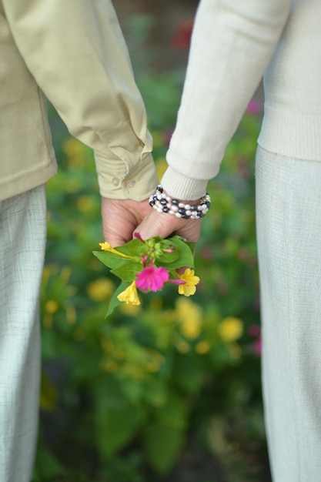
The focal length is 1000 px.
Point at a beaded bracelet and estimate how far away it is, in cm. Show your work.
Pixel: (178, 205)
Edge pixels: (149, 200), (207, 210)
Apparent size = sqrt((207 - 149)^2 + (210 - 200)^2) = 59 px
Real size ≈ 6.7 cm
Depth = focal length * real size / apparent size = 1000 * 6.7 / 59 = 113.6 cm
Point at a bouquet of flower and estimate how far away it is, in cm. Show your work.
Pixel: (149, 267)
Edge pixels: (111, 271), (193, 262)
Apparent size = sqrt((193 - 111)^2 + (271 - 262)^2) = 82 px
Real size ≈ 9.4 cm
Depth = focal length * real size / apparent size = 1000 * 9.4 / 82 = 114.6 cm
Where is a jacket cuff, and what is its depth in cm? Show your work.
Pixel: (126, 178)
Edge pixels: (98, 175), (158, 181)
Apparent size = sqrt((158 - 98)^2 + (181 - 175)^2) = 60 px
Real size ≈ 7.3 cm
Depth = focal length * real size / apparent size = 1000 * 7.3 / 60 = 121.7 cm
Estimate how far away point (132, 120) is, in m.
1.160
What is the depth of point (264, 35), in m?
1.042
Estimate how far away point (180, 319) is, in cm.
164.6
